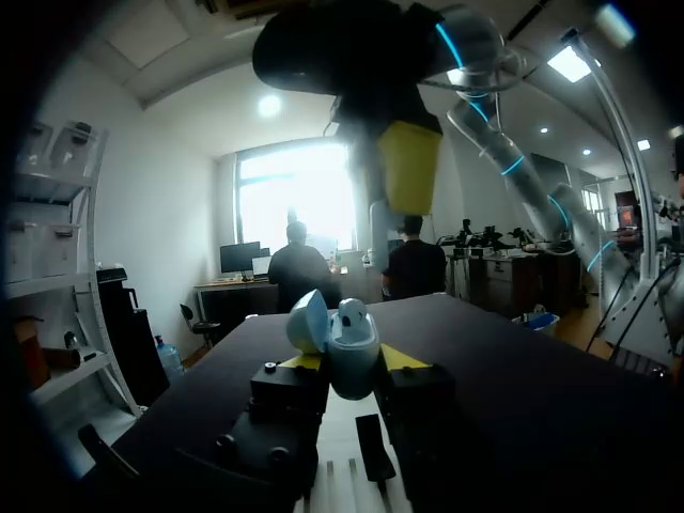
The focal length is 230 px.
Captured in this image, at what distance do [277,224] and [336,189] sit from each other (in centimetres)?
88.2

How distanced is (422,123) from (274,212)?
2.94 metres

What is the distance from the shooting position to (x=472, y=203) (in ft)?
8.54

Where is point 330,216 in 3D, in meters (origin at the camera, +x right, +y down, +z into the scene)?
(-0.270, -0.568, 2.788)

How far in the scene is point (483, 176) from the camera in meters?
2.57

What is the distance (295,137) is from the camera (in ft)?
8.56

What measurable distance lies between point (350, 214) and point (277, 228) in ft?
3.13

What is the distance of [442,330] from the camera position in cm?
43.2

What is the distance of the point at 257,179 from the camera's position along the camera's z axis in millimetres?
2713

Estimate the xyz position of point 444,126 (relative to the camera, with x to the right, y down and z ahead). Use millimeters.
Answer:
(1286, -1889, 2550)

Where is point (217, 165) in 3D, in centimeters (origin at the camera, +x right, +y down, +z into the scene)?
(-194.5, -139.3, 261.0)

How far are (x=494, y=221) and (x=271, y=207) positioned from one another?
3006mm

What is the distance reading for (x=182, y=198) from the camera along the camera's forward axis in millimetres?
1887

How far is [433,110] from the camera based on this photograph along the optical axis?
2.21 meters

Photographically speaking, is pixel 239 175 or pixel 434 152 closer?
pixel 434 152

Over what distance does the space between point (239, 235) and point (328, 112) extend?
1.94 m

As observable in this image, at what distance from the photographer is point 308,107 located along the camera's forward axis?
201.4 cm

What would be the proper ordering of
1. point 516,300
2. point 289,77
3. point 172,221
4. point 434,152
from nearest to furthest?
point 434,152
point 289,77
point 516,300
point 172,221

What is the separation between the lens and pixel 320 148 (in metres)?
2.72

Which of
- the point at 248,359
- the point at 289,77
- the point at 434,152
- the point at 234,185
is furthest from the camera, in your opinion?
the point at 234,185

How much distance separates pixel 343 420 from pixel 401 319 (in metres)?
0.37

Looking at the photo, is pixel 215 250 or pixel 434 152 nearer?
pixel 434 152
